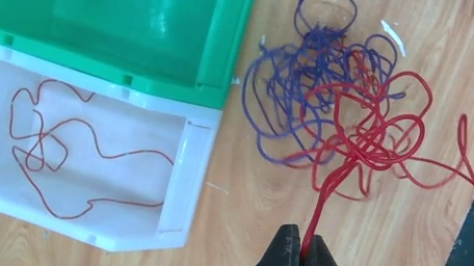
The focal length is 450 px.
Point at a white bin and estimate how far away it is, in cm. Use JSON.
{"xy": [141, 123], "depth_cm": 39.1}
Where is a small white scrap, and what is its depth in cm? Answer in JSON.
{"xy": [386, 27], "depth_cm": 36.1}
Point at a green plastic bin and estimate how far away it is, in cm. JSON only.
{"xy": [116, 1], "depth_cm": 37.3}
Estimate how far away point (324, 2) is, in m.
0.361
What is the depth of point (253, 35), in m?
0.371
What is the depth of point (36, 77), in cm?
38.0
